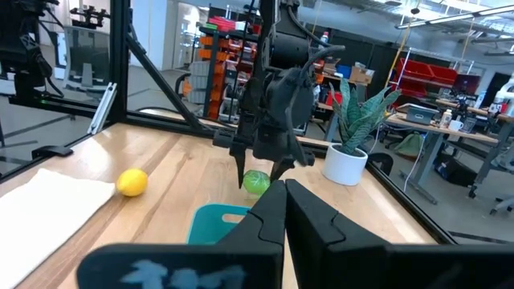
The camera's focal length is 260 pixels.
Prompt: Were the green ball @ 255,179 and the yellow fruit @ 132,180 swapped, would the camera then see the yellow fruit @ 132,180 to the right or left of the green ball @ 255,179?
Response: Right

Prompt: Looking through the camera, which side of the green ball @ 255,179 does the yellow fruit @ 132,180 sit on, right or left?
Response: Left

